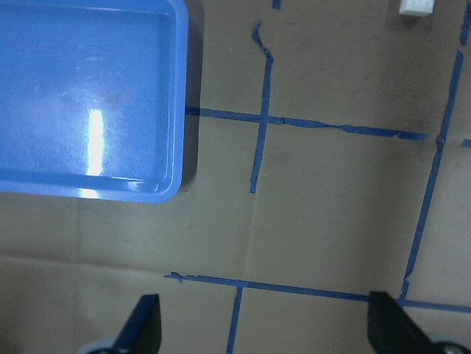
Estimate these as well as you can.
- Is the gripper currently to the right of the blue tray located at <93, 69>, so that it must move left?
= yes
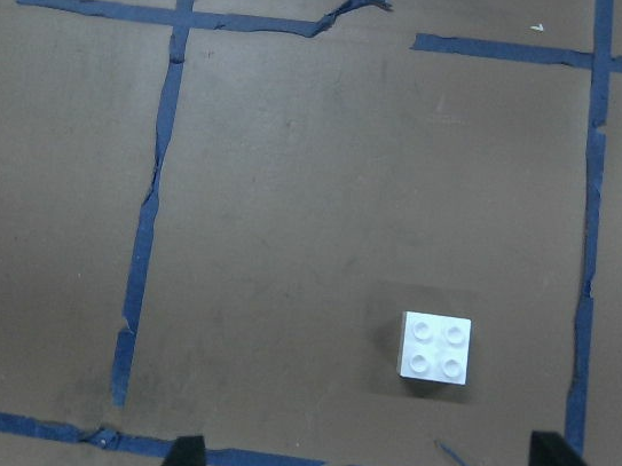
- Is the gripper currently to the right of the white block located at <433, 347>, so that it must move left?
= no
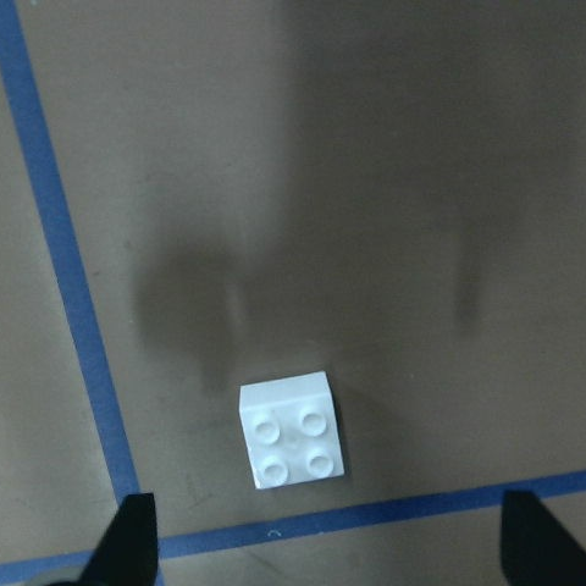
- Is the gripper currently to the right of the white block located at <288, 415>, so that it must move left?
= yes
